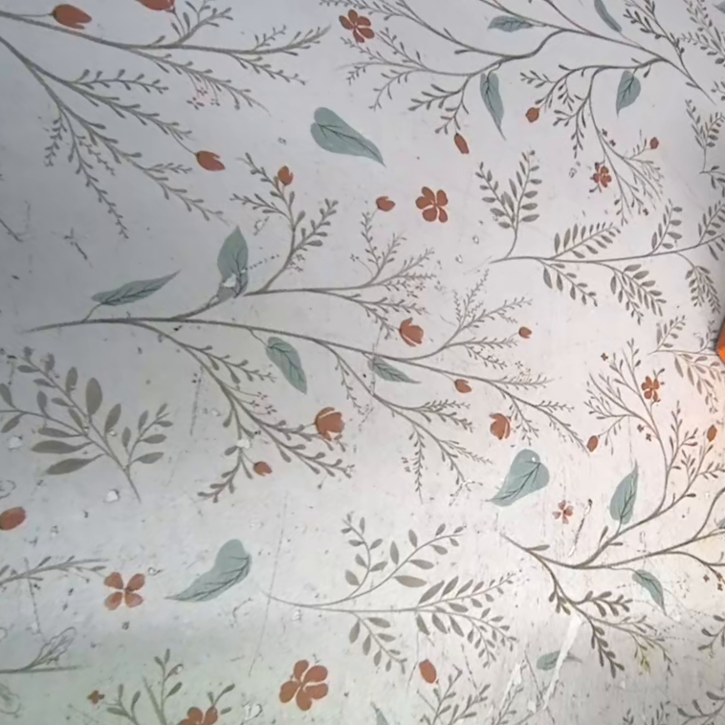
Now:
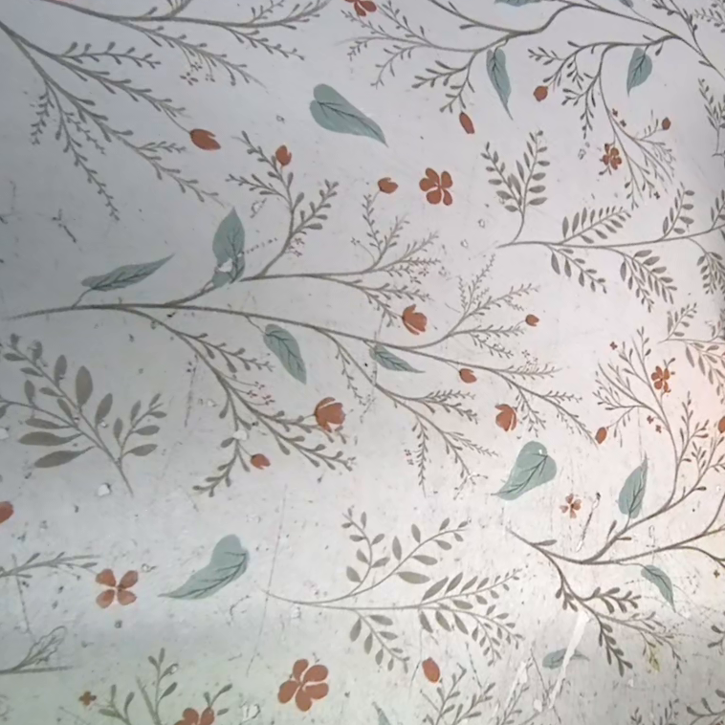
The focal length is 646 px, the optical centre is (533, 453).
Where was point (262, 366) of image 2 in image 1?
[264, 377]
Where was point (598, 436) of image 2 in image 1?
[589, 444]
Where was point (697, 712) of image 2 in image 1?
[689, 713]
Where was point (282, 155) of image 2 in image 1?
[284, 175]
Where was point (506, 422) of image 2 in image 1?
[500, 430]
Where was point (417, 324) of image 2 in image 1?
[414, 337]
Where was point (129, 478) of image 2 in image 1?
[136, 485]
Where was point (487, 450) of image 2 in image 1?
[481, 458]
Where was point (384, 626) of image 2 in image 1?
[382, 628]
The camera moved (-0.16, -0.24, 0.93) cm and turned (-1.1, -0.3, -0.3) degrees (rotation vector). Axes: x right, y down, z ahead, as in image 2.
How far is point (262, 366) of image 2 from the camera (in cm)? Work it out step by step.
In image 1: (264, 377)
Lens distortion: small
With the camera's turn undone = (264, 377) rotated by (1.1, 0.3, 0.3) degrees = (268, 363)
Parallax in x = 268 − 262 = 6 px, too small to triangulate
Depth by eye ≈ 24.0 cm
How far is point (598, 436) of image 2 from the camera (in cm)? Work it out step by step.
In image 1: (589, 444)
Lens distortion: small
With the camera's turn undone = (589, 444) rotated by (1.1, 0.3, 0.3) degrees = (593, 432)
Parallax in x = 593 − 598 = -5 px, too small to triangulate
Depth by eye ≈ 31.4 cm
